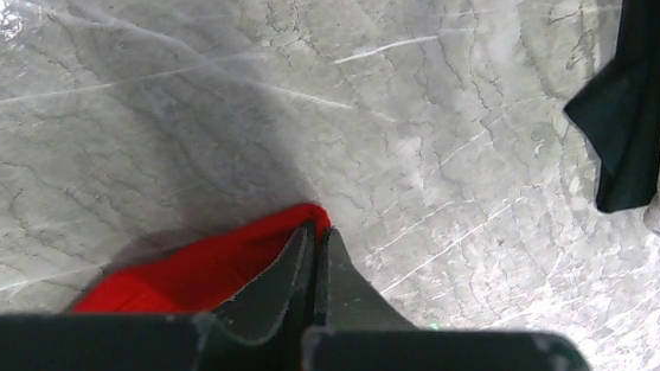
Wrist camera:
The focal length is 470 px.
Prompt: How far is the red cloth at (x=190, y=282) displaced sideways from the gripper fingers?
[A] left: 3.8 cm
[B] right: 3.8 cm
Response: [A]

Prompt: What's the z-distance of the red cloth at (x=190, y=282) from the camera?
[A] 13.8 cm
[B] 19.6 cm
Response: [A]

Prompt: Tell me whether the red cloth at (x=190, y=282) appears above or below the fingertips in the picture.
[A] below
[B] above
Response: [A]

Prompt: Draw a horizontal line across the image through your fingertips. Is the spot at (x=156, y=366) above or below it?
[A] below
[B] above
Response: [A]

